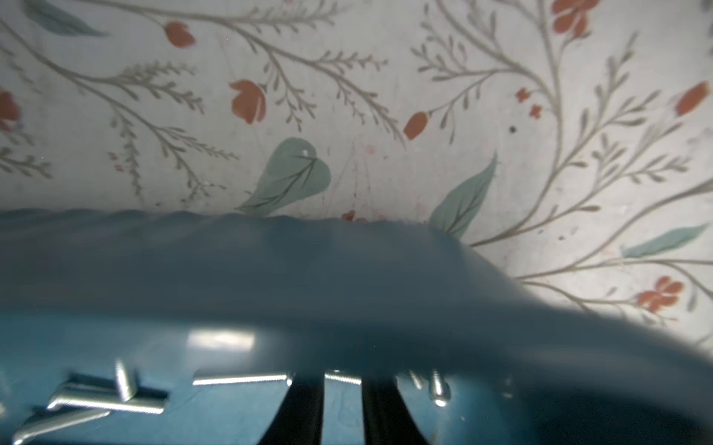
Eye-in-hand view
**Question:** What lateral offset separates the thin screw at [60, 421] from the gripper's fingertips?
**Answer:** Left: 0.126 m

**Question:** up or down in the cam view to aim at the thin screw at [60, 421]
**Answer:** Down

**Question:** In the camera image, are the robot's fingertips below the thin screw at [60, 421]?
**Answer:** No

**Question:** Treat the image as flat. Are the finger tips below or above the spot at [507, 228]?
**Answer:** Below

